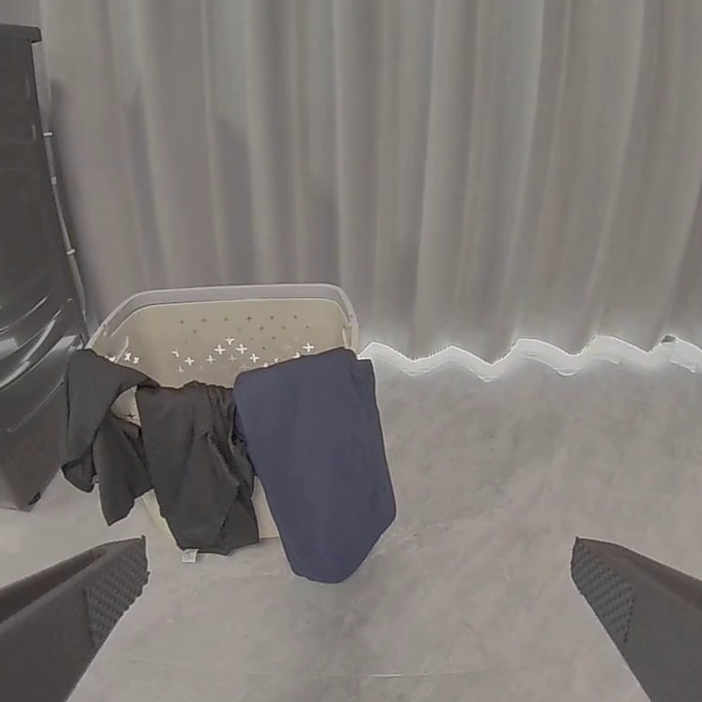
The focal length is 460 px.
Is the blue garment seen at (308, 415) narrow enough relative to a 300 millimeters gripper opening?
A) No
B) Yes
=> B)
Compared with the basket seen at (179, 336), is the blue garment seen at (308, 415) on the right or the left in the picture?
A) left
B) right
=> B)
